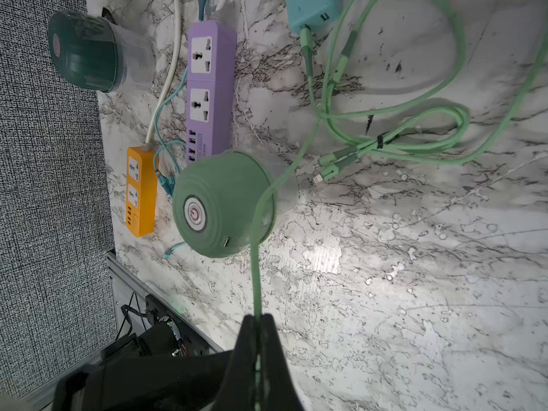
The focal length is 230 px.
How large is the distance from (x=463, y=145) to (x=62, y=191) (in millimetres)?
722

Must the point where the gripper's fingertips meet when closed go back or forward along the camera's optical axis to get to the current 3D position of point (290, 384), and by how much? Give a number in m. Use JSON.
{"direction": "back", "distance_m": 0.033}

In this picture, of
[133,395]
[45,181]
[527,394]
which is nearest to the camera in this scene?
[133,395]

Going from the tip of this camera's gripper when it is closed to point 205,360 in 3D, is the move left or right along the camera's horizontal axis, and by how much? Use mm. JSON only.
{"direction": "left", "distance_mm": 32}

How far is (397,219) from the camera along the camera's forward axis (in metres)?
0.21

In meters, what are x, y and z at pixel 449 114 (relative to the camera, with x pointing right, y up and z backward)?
(0.128, 0.062, -0.176)

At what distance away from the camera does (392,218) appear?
0.21 m

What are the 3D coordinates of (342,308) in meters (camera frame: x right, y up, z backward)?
(0.072, -0.103, -0.256)

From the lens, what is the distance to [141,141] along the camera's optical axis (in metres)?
0.41

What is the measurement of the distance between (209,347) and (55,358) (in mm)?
521

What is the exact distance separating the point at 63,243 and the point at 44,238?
0.129 ft

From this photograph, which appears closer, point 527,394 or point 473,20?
point 473,20

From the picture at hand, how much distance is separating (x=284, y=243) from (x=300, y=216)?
0.04m

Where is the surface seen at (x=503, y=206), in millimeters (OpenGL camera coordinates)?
(159, 0, -172)

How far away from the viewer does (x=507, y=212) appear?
0.563 ft

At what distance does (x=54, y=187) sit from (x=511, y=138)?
745 mm

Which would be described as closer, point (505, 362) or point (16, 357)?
point (505, 362)

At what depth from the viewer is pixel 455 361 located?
20.9 centimetres

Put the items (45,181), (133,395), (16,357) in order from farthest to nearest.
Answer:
(16,357) > (45,181) > (133,395)

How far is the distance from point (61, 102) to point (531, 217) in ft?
2.46

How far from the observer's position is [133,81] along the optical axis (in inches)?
13.16

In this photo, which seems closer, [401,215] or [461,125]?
[461,125]

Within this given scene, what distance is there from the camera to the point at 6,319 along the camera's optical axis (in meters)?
0.48

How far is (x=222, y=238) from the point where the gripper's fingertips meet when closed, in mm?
87

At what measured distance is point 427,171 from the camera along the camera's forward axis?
0.19 meters

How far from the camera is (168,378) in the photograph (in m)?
0.12

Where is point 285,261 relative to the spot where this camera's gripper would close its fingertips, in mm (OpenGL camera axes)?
(19, -16, -189)
